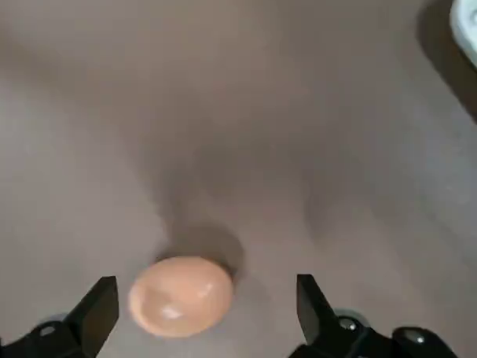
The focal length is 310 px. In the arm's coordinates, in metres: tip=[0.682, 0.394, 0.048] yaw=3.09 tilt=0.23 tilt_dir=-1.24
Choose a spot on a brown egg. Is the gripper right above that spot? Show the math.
Brown egg: pixel (181, 297)
Going straight down, the gripper lands at: (215, 268)
Gap right in the image ≈ -0.016 m
Gap up in the image ≈ -0.013 m
Image right, in the arm's axes = (cos(yaw), sin(yaw)) = (cos(3.09), sin(3.09)) = (-0.999, 0.052)
Image up, in the arm's axes = (-sin(yaw), cos(yaw)) = (-0.052, -0.999)
Move = gap right * image right + gap up * image up = -0.016 * (-0.999, 0.052) + (-0.013) * (-0.052, -0.999) = (0.017, 0.012) m
Target = tip + move = (0.682, 0.394) + (0.017, 0.012) = (0.699, 0.406) m
Distance to move = sqrt(0.017^2 + 0.012^2) = 0.021 m
Lined up (within 0.02 m)? 0.021 >= 0.02, so no
